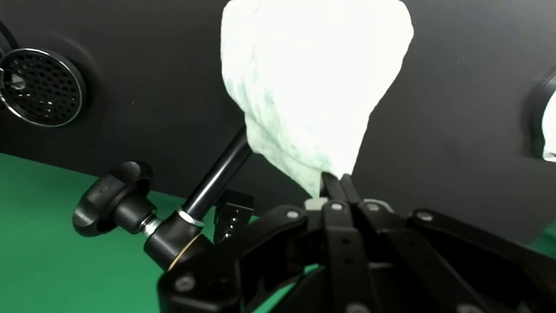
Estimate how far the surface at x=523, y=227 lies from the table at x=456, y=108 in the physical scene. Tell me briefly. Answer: Roughly 31.1 cm.
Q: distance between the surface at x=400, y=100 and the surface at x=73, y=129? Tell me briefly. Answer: Estimated: 44.6 cm.
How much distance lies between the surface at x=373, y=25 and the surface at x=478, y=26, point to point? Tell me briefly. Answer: Estimated: 34.1 cm.
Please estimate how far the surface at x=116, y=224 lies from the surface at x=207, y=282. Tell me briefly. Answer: Somewhere around 22.0 cm.
